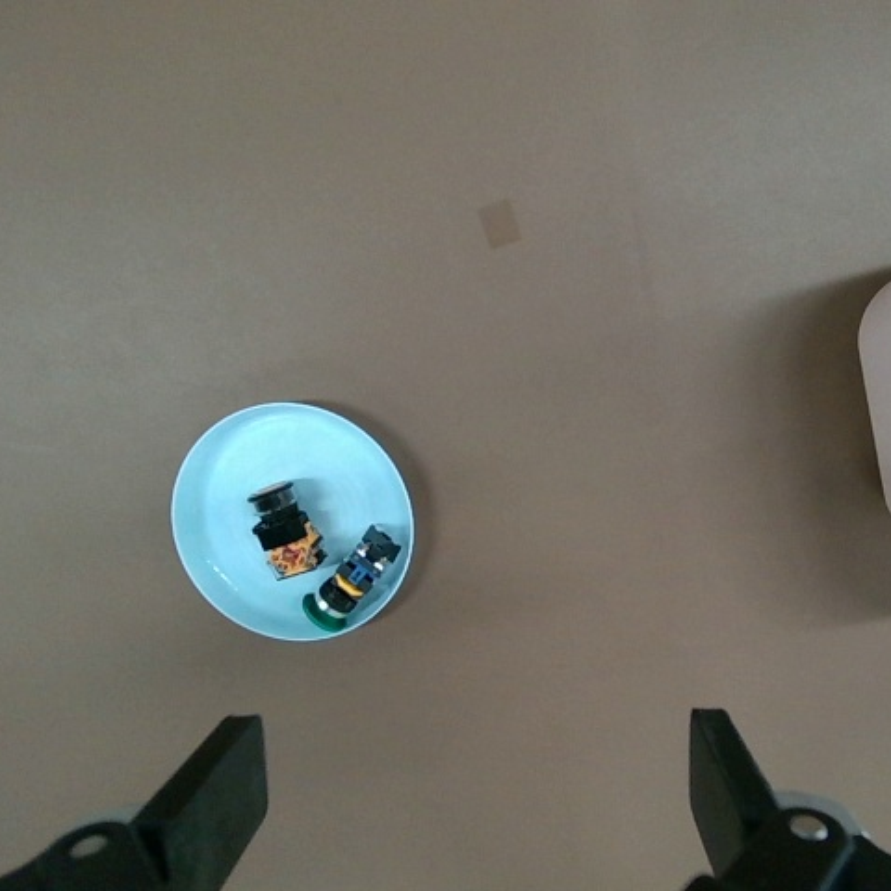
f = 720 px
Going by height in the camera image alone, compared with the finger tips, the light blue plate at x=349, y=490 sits higher.
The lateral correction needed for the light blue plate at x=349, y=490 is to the left.
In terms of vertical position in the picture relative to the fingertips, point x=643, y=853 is further down.
